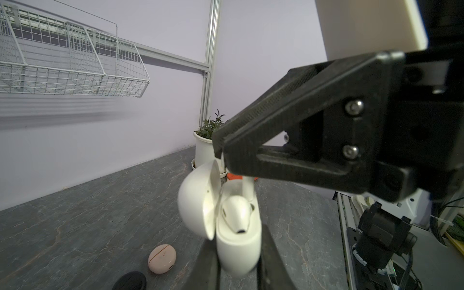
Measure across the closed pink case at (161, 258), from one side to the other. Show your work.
Physical span ≈ 4.9 cm
Edges: (152, 250), (171, 267)
Apparent span = sqrt((171 - 152)^2 + (267 - 250)^2) = 25 px
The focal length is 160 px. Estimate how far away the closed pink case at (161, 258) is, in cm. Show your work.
Distance = focal length * physical span / apparent span = 160 * 4.9 / 25 = 31.4 cm
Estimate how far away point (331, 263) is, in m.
0.384
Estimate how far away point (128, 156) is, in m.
0.611
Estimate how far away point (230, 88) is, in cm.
84.5
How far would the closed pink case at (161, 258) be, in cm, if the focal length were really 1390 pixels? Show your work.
Distance = focal length * physical span / apparent span = 1390 * 4.9 / 25 = 272.4 cm
